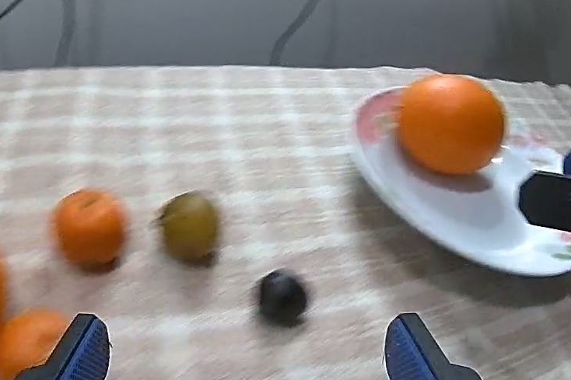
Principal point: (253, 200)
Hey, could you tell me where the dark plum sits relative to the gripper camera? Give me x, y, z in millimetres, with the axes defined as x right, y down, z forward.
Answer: [15, 44, 204]
